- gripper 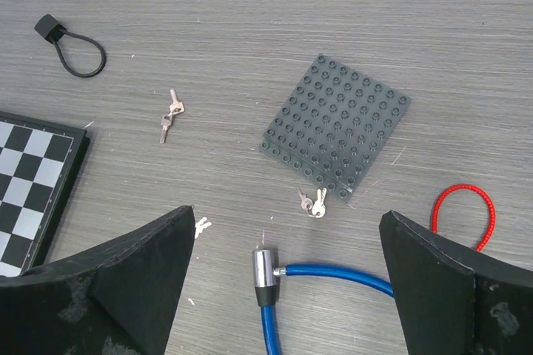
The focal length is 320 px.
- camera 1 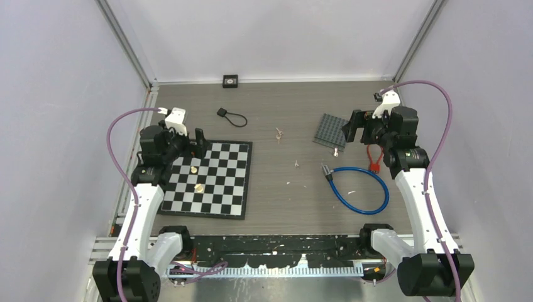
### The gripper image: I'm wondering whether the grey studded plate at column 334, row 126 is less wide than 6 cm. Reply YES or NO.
NO.

